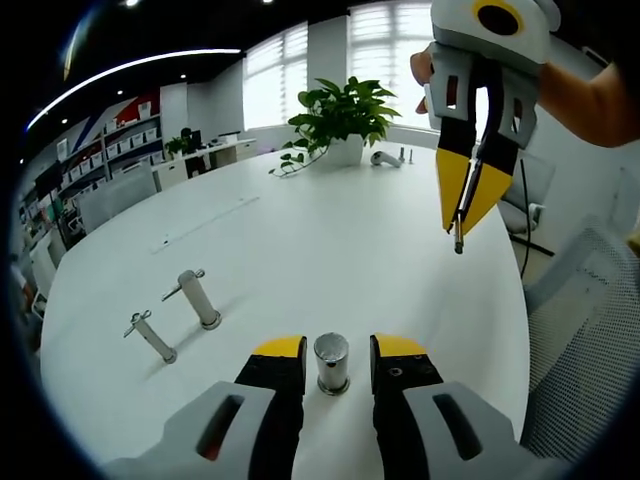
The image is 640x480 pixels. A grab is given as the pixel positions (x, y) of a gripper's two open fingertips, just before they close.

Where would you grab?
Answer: [[164, 322], [220, 283]]

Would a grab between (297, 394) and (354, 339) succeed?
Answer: Yes

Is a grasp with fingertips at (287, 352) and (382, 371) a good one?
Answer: Yes

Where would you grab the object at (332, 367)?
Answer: [[300, 369], [363, 366]]

